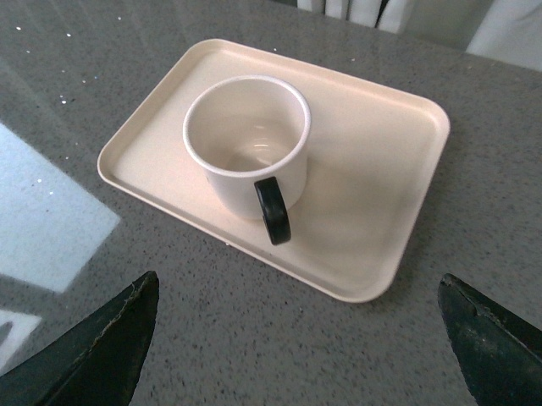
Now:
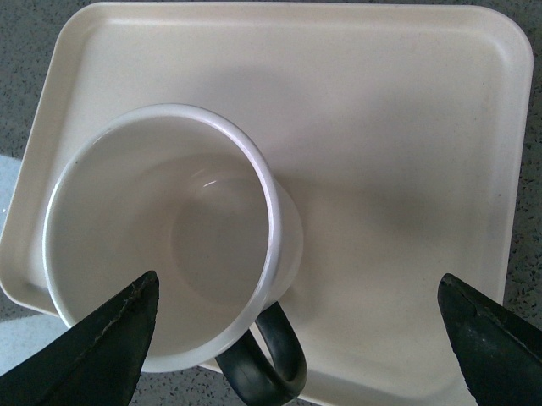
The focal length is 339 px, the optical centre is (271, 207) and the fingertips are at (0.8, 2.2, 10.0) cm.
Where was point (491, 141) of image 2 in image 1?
[421, 165]
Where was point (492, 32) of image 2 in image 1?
[434, 114]
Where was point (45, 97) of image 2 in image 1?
[169, 75]
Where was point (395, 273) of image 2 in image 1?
[353, 220]
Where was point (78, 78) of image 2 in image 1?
[191, 73]
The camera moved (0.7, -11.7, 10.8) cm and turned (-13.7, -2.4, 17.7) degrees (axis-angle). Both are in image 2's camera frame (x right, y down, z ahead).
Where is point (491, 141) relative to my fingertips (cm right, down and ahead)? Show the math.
Match in image 1: (421, 165)
Lens distortion: small
With the camera's turn undone = (421, 165) rotated by (13.7, 2.4, -17.7) degrees = (416, 26)
Parallax in y = 26 - 141 = -115 px
Pixels from centre = 26 - 207 = -181 px
Depth = (focal length · move down - pixels from centre · move ahead) / parallax = (339 · (-11.7) - (-181) · 10.8) / (-115) = (-3966.3 - (-1954.8)) / (-115) = -2011.5 / (-115) = 17.5 cm
Right of the camera ≈ 11.5 cm
Down from the camera ≈ -3.4 cm
From the fingertips = (right, down, depth) - fingertips = (11.5, -3.4, 17.5) - (0.8, 2.2, 10.0) = (10.7, -5.6, 7.5) cm
Would closing now pinch that exact spot? no
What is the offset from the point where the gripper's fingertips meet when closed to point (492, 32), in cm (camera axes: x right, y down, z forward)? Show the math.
Match in image 1: (434, 114)
Lens distortion: small
With the camera's turn undone = (434, 114) rotated by (13.7, 2.4, -17.7) degrees = (418, -40)
Parallax in x = 418 - 492 = -74 px
Pixels from centre = 418 - 271 = 147 px
Depth = (focal length · move right - pixels from centre · move ahead) / parallax = (339 · 0.7 - 147 · 10.8) / (-74) = (237.3 - 1587.6) / (-74) = -1350.3 / (-74) = 18.2 cm
Right of the camera ≈ 12.1 cm
Down from the camera ≈ -9.5 cm
From the fingertips = (right, down, depth) - fingertips = (12.1, -9.5, 18.2) - (0.8, 2.2, 10.0) = (11.3, -11.7, 8.2) cm
Would closing now pinch that exact spot? no
